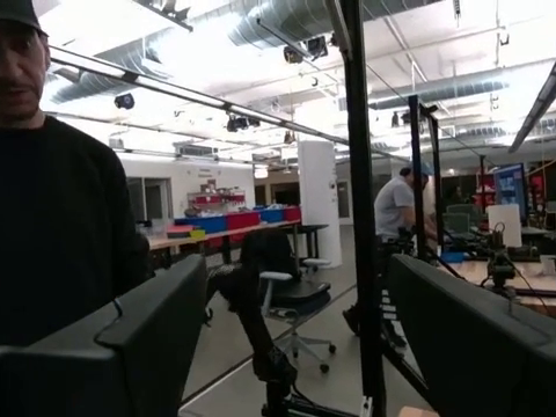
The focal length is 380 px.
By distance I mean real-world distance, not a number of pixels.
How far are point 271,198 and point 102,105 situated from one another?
2653 mm

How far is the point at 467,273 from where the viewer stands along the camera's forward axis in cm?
211.9

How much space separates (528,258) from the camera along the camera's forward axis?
2482 millimetres

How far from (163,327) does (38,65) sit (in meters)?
0.674

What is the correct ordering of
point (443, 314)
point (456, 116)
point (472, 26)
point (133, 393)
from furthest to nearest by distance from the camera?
1. point (456, 116)
2. point (472, 26)
3. point (443, 314)
4. point (133, 393)

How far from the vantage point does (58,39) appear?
2813mm

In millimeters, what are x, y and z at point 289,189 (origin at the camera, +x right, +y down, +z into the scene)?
(157, -282, 5548)

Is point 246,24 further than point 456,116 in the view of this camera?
No

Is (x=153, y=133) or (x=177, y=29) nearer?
(x=177, y=29)

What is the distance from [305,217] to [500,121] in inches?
114.37

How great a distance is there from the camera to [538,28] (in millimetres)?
3793

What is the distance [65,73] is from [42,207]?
4.148 metres

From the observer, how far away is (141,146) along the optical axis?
5.282 metres

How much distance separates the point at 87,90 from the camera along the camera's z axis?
155.36 inches

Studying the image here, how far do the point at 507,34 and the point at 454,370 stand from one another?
4815mm

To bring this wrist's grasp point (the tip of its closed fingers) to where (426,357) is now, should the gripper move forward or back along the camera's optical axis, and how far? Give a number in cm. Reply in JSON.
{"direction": "back", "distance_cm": 2.1}

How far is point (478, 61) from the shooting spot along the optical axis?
452.2 cm

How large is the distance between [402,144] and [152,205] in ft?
11.686

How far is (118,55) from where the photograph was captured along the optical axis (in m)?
3.077

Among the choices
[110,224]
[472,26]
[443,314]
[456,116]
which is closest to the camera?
[443,314]

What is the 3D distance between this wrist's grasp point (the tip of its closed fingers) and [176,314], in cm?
4.3

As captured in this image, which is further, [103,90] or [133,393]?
[103,90]

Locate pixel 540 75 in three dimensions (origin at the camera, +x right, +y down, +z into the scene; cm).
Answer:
(313.0, -158.3, 452.7)

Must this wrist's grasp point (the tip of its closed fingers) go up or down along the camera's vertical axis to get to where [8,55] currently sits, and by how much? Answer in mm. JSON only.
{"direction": "up", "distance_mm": 244}

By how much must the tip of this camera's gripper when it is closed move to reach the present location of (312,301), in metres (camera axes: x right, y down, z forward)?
(0.257, 0.710, 2.842)

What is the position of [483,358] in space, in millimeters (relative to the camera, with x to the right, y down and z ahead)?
(38, 28, 70)

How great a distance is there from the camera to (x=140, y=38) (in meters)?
2.926
